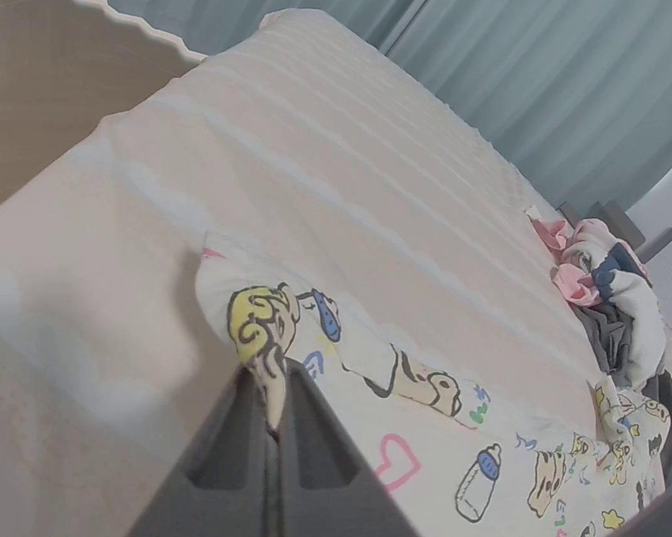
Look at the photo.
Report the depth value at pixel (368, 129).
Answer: 0.321 meters
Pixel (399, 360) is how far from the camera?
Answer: 0.150 meters
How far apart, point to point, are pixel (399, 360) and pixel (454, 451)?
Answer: 0.055 meters
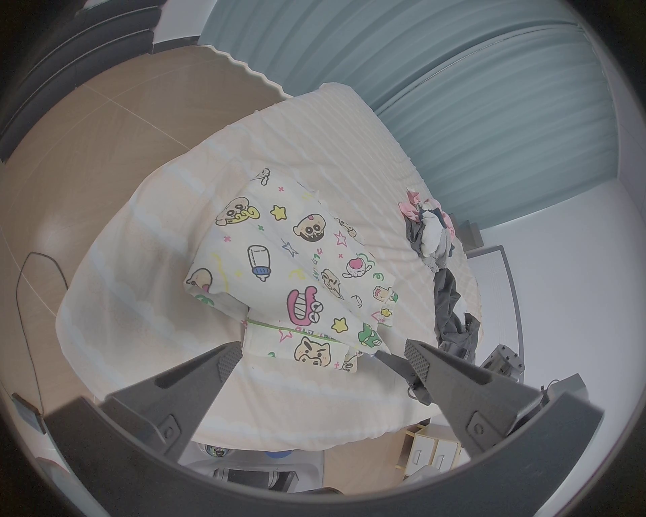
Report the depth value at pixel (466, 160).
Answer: 1.101 meters
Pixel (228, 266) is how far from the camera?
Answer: 0.157 meters
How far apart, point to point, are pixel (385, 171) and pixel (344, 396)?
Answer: 0.716 meters
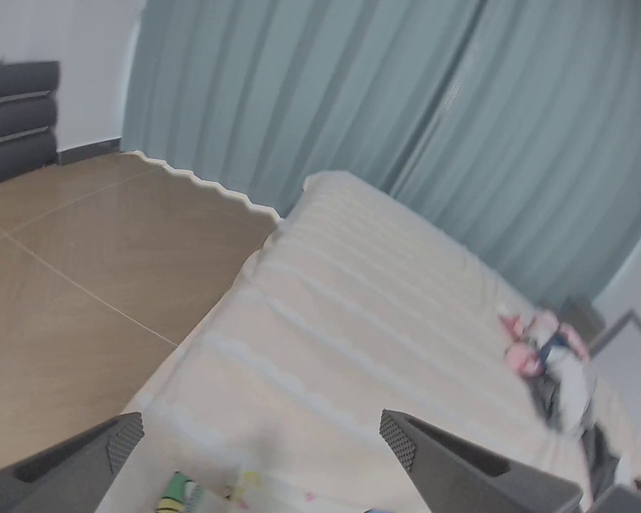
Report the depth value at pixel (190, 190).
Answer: 1.318 meters
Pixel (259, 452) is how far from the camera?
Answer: 0.141 meters
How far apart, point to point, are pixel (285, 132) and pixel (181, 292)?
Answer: 0.978 meters
